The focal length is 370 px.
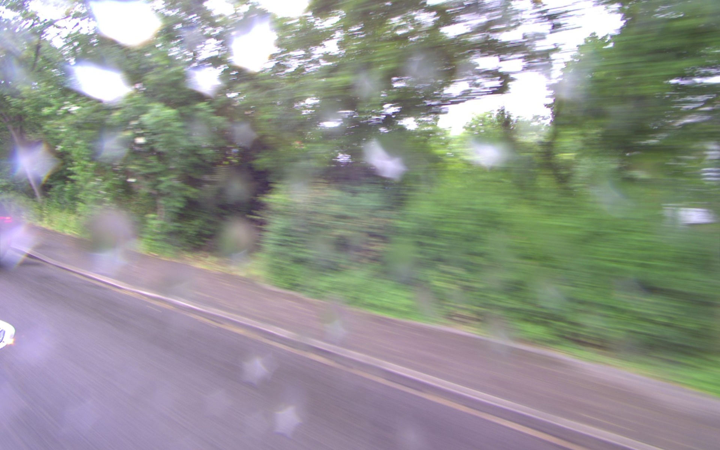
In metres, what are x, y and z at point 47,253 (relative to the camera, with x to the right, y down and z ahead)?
(-7.39, 0.42, 8.72)

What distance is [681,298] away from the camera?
461 centimetres

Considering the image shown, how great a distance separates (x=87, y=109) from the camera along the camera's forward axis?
993cm

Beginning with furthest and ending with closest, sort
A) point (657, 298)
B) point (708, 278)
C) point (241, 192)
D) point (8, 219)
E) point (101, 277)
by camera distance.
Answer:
point (241, 192) > point (101, 277) > point (8, 219) > point (657, 298) > point (708, 278)

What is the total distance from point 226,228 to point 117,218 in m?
3.38

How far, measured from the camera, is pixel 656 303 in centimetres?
467

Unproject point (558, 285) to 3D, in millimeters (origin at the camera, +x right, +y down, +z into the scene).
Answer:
(2850, 702, 5359)

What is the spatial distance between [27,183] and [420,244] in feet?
68.0

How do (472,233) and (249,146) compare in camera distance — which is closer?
(472,233)

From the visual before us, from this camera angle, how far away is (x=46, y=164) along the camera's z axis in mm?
15555

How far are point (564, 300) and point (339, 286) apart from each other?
369cm

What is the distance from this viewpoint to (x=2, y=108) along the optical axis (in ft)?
44.7

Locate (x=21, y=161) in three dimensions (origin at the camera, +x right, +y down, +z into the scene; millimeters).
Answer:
(-16420, -3428, 17852)

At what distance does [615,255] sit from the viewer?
16.3 feet

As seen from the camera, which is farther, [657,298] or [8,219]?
[8,219]

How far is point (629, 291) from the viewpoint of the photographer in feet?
15.8

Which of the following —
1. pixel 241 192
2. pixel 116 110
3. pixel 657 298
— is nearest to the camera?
pixel 657 298

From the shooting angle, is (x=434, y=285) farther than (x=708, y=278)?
Yes

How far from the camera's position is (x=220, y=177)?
14818mm

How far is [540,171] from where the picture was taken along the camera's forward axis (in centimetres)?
778

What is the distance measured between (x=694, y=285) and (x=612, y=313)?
3.00 feet

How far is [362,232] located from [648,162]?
165 inches

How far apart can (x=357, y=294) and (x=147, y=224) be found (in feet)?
24.7
